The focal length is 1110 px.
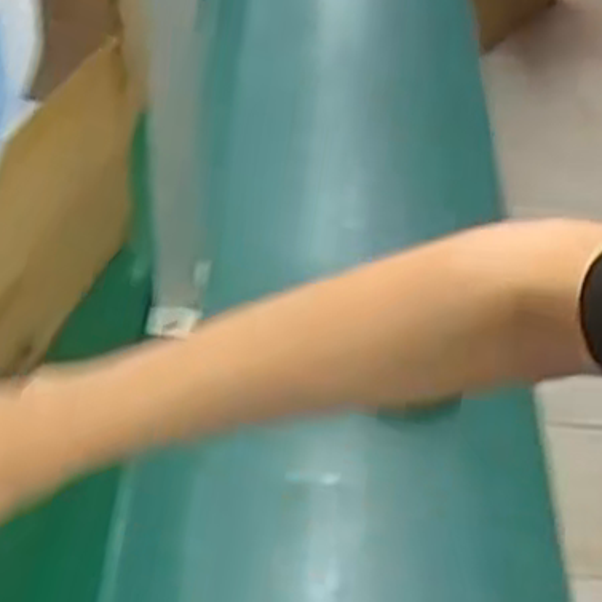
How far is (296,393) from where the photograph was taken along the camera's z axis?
0.486 meters

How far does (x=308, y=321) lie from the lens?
47.3cm

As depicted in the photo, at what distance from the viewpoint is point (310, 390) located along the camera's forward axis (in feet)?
1.585

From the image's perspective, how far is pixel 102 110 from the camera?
891 millimetres

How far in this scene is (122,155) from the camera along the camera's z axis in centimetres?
93.1

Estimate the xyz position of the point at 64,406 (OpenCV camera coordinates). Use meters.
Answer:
(-0.106, 0.047, 0.498)

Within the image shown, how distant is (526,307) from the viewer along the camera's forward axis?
444 millimetres

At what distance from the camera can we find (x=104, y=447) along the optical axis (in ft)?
1.641

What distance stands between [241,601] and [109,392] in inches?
14.90

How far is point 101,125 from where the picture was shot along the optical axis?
897 millimetres

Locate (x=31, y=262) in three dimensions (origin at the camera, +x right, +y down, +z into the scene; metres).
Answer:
(-0.227, -0.032, 0.927)

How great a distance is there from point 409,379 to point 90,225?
0.529 metres

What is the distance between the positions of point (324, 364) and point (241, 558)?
1.343ft

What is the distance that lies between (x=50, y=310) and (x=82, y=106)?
0.190 metres

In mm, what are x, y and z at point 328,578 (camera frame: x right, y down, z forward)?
(20, 208, 848)

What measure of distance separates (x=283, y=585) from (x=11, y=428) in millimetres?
389

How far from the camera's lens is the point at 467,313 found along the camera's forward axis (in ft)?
1.484
